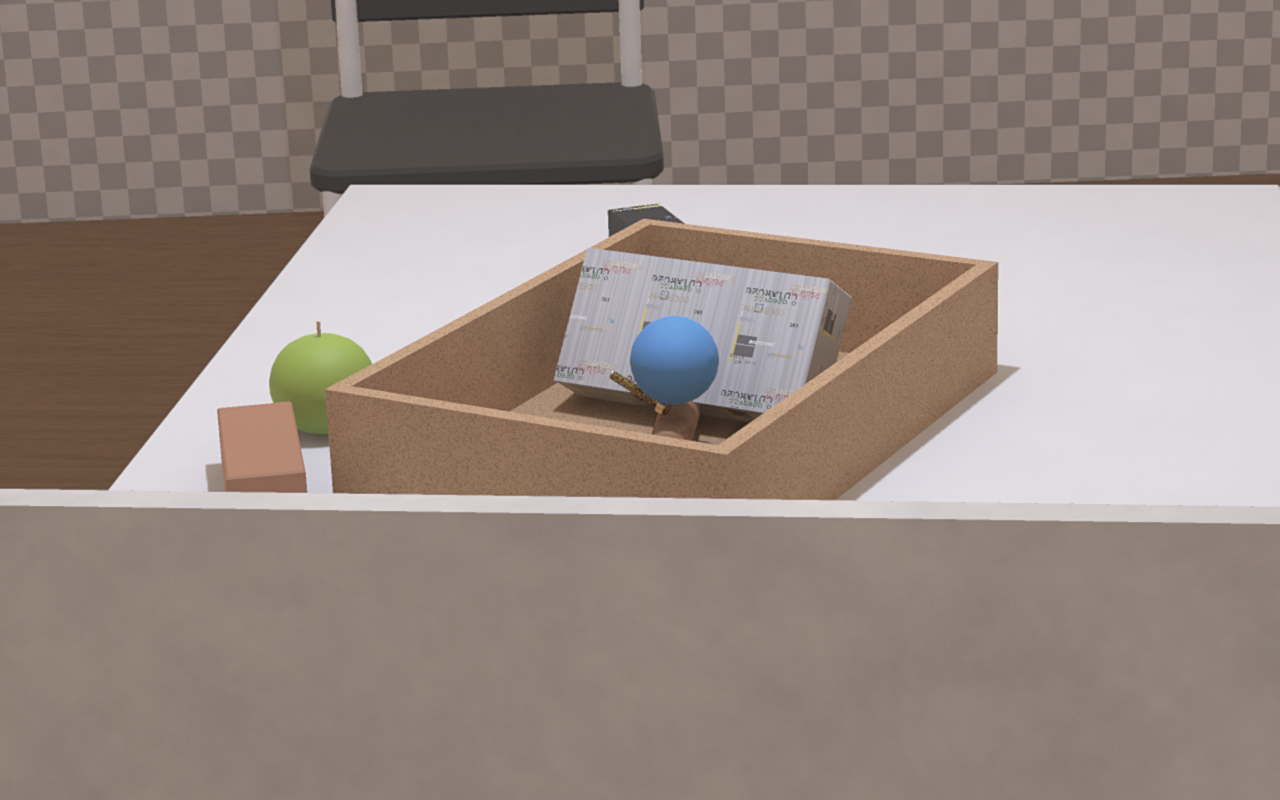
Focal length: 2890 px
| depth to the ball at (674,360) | 1.70 meters |
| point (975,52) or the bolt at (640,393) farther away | Point (975,52) |
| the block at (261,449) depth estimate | 1.69 meters |
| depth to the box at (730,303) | 1.78 meters |
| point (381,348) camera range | 1.97 meters |
